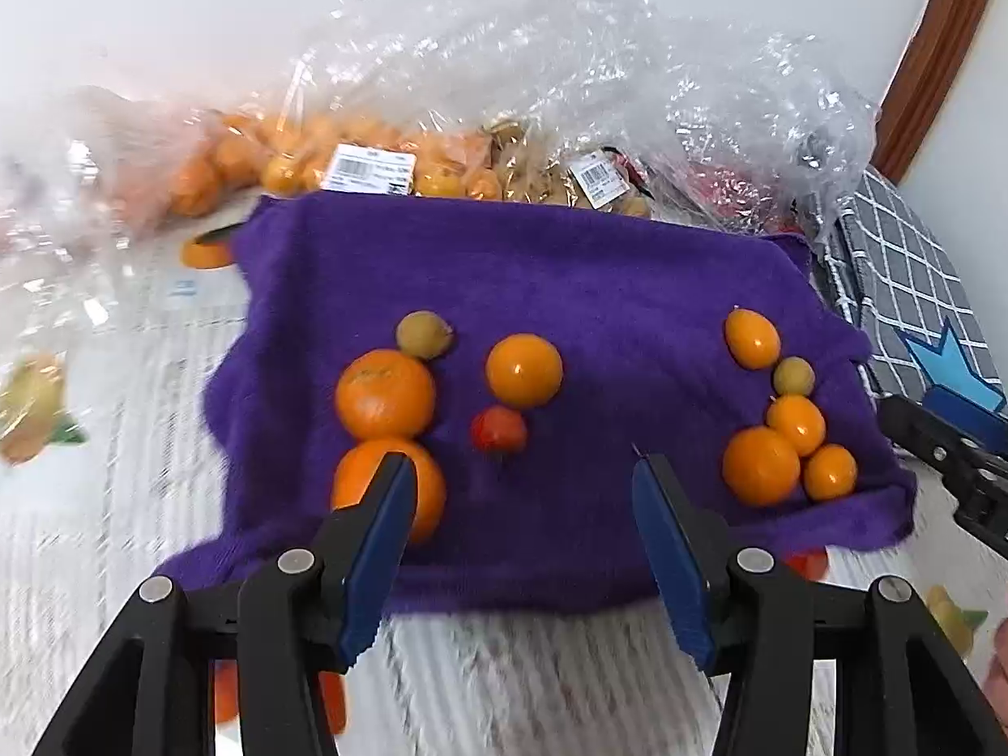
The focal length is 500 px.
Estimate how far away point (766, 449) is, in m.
0.214
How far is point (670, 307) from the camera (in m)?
0.306
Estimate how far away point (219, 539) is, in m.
0.130
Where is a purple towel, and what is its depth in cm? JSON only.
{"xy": [634, 299], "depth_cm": 30.3}
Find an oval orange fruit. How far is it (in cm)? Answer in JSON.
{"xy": [386, 387], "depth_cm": 19.1}
